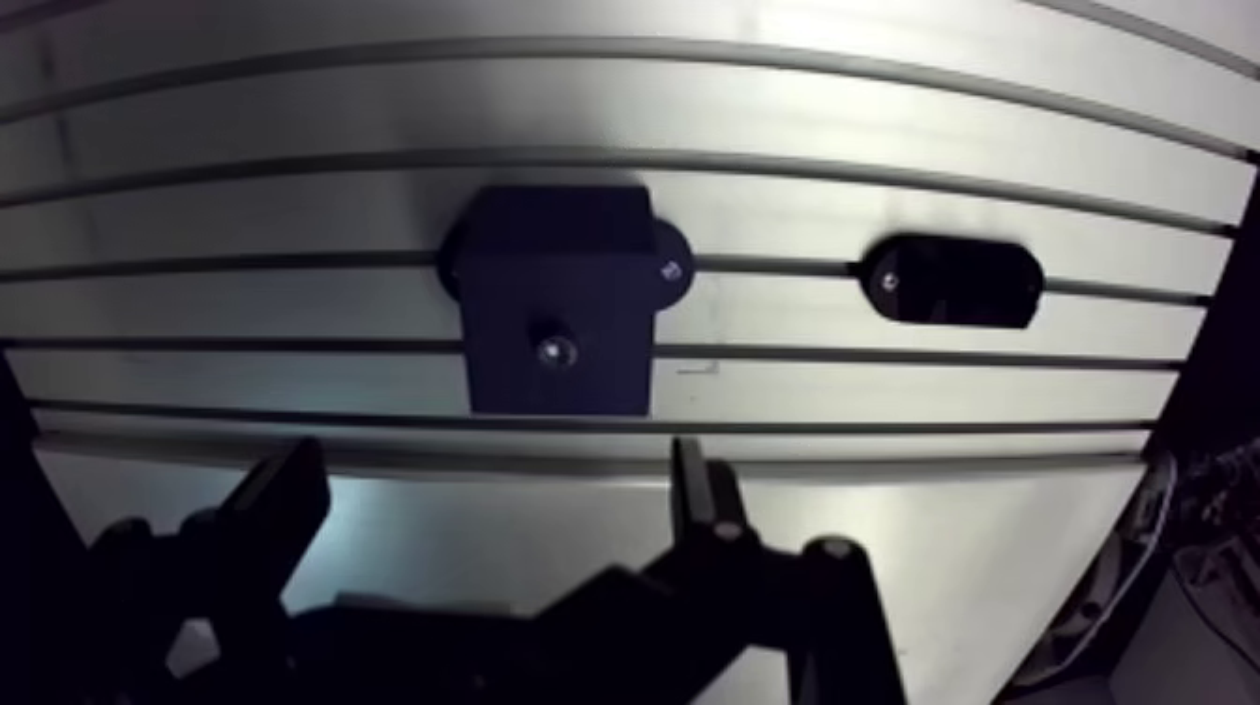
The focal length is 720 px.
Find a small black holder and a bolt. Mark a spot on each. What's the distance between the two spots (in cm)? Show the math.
Small black holder: pixel (561, 263), depth ≈ 25.8 cm
Bolt: pixel (557, 349), depth ≈ 27.4 cm
Gap across the image ≈ 3.1 cm
Depth gap = 27.4 - 25.8 = 1.6 cm
Straight-line distance = sqrt(gap across the image^2 + depth gap^2) = sqrt(3.1^2 + 1.6^2) = 3.5 cm
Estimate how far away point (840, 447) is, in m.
0.40
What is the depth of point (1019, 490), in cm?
41.3
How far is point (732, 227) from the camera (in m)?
0.32
